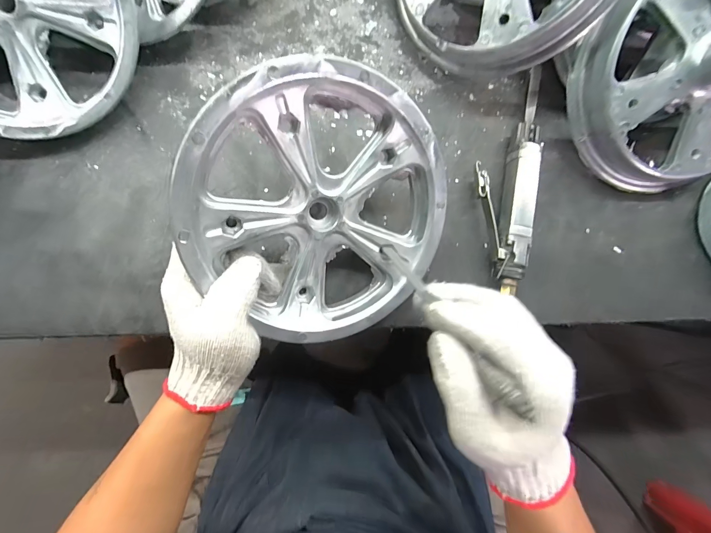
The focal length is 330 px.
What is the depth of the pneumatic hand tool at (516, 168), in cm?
33.2
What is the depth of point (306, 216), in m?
0.255
